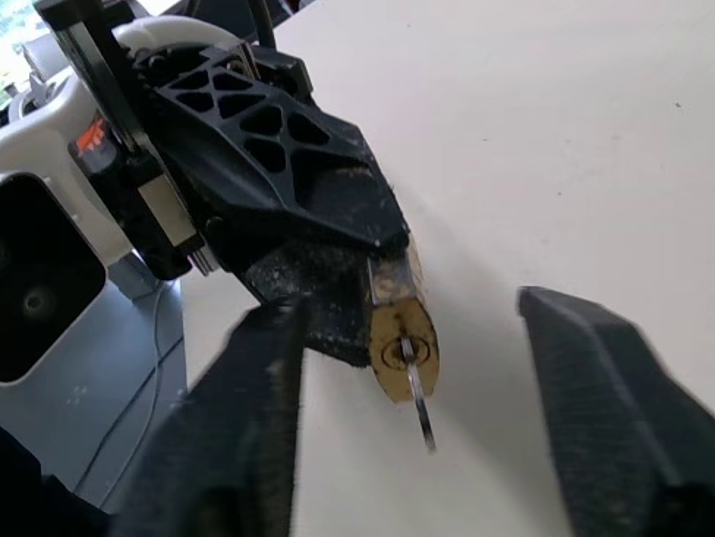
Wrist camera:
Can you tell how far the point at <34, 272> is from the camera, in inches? About 5.5 in.
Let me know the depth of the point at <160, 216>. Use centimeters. Depth: 14.4 cm.
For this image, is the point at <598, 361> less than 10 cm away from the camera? Yes
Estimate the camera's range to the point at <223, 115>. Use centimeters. The point at <223, 115> sits about 12.5 cm away.
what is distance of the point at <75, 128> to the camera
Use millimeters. The depth is 144 mm.
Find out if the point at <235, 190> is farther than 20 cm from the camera No
